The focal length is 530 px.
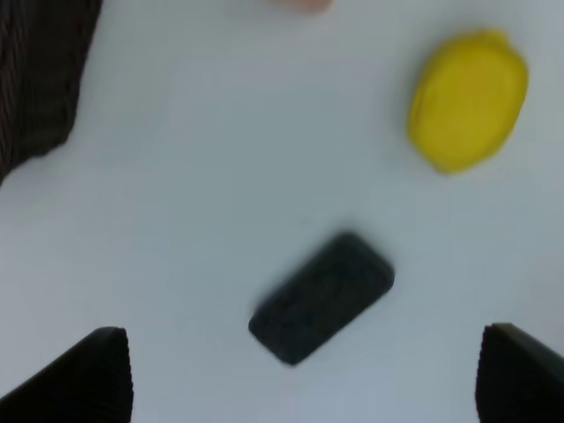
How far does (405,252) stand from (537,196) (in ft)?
0.287

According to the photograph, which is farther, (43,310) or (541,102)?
(43,310)

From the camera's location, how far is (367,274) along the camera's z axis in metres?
0.366

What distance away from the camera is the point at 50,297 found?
0.462m

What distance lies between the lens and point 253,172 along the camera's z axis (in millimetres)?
384

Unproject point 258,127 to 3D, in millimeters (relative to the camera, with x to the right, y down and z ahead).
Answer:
(-20, -62, 376)

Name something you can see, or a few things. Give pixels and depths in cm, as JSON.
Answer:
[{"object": "eraser", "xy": [322, 297], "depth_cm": 37.9}, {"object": "lemon", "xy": [467, 99], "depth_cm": 28.9}]

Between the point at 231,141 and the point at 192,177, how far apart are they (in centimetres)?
4.2

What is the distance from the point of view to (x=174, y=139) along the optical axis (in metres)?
0.396

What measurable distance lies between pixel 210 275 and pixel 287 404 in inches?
4.57

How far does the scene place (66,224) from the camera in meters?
0.441

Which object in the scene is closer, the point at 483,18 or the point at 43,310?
the point at 483,18

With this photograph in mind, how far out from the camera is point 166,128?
396 mm

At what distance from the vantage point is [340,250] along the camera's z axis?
368mm

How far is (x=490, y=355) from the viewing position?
113mm

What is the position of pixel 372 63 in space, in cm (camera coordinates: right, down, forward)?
(5.5, -9.7, 34.7)

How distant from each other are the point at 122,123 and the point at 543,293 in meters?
0.317
